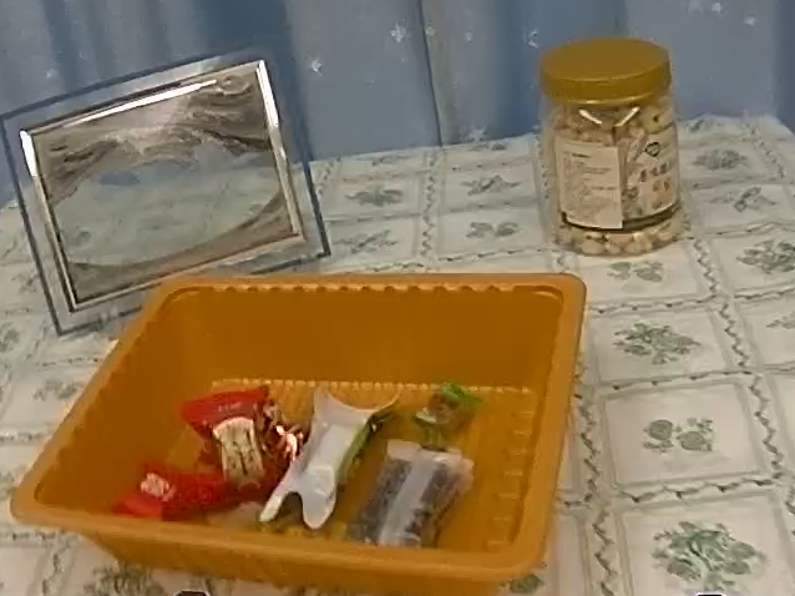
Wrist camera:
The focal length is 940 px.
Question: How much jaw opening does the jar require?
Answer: 9 cm

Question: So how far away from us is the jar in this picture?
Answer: Approximately 60 cm.

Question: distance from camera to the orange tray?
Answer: 56 cm from the camera.

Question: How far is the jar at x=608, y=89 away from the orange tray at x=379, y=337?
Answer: ~23 cm

